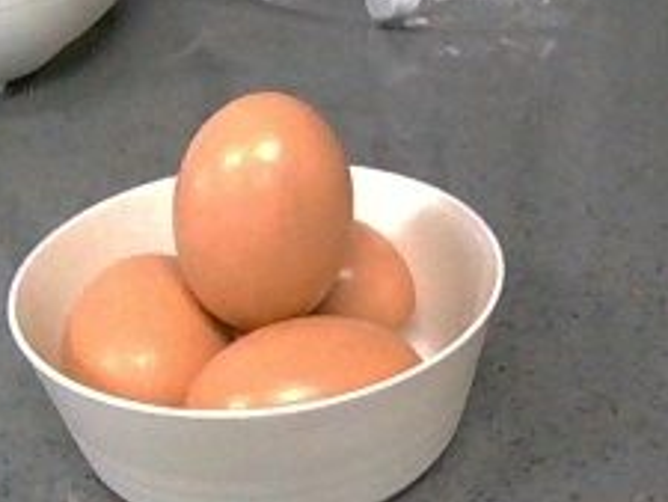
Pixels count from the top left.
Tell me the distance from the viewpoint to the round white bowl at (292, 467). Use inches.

9.8in

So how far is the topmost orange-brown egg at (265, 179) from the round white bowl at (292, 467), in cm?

6.4cm

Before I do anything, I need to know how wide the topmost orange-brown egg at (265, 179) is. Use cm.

4.1cm

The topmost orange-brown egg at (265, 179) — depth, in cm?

26.3cm

